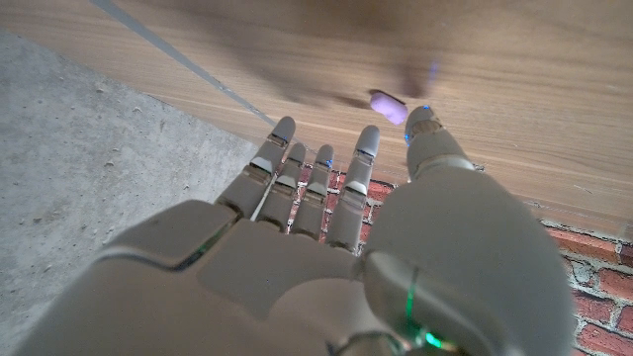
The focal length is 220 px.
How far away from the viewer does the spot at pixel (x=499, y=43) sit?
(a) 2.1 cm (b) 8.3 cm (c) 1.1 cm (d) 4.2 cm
b
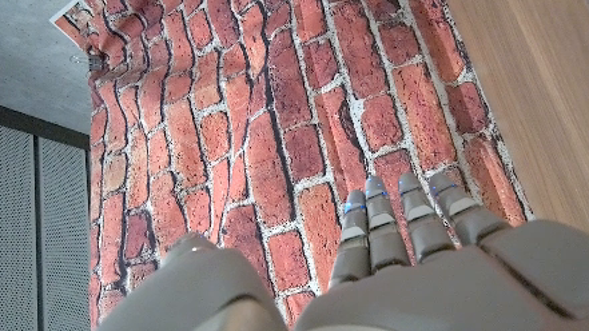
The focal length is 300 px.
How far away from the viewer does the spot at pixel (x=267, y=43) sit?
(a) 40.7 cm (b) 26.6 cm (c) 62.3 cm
c
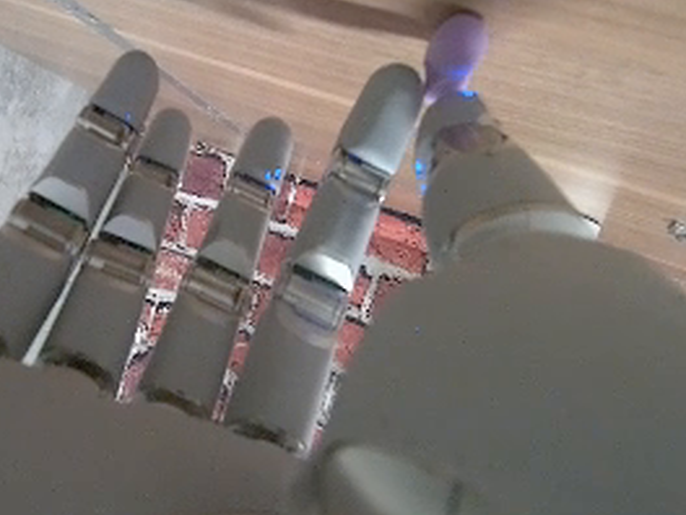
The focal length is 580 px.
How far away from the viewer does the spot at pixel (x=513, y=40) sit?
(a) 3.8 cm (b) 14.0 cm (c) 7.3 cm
b
